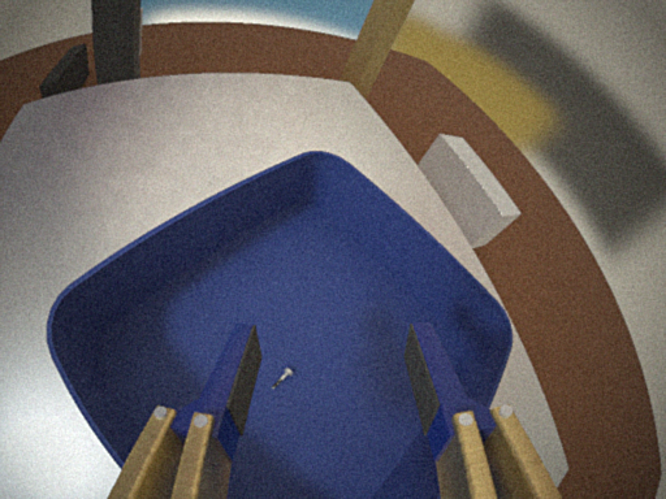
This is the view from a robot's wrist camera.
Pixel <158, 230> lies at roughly 17.2 cm from the camera.
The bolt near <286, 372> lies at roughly 22.0 cm from the camera.
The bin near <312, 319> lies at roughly 25.9 cm from the camera.
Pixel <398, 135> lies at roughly 234.0 cm from the camera.
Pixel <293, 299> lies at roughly 26.3 cm from the camera.
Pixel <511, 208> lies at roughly 158.7 cm from the camera.
